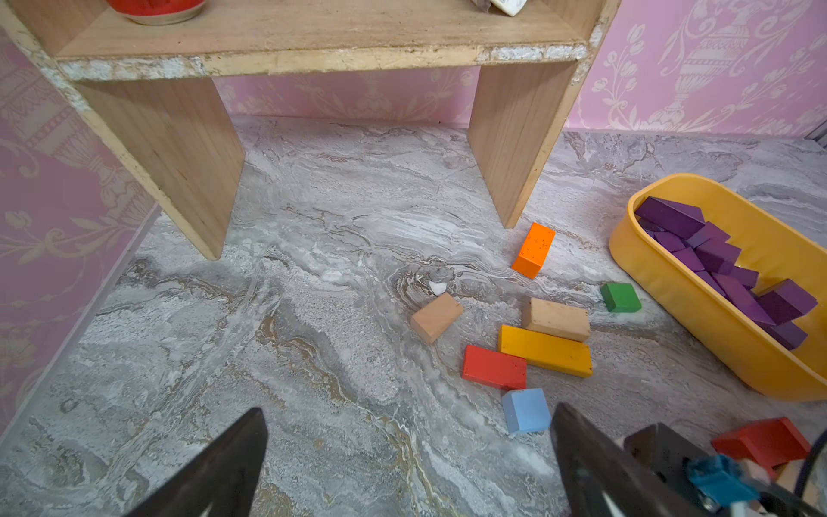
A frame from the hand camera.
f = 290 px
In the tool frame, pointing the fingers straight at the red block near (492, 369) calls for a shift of 3.2 inches right and 5.3 inches down.
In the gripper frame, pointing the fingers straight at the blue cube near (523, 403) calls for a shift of 3.9 inches right and 5.4 inches down.
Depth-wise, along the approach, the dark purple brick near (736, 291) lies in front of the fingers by 8.0 inches.
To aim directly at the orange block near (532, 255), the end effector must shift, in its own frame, down.
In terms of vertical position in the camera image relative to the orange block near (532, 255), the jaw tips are further down.
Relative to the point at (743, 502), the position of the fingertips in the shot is higher.
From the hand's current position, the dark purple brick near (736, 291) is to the right.
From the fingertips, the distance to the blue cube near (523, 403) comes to 8.0 inches.
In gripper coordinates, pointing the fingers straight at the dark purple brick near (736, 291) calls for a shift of 14.1 inches right and 3.6 inches down.
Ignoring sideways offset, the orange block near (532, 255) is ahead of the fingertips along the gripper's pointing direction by 9.6 inches.
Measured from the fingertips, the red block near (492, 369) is 8.4 inches away.
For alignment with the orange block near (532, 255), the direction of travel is right.
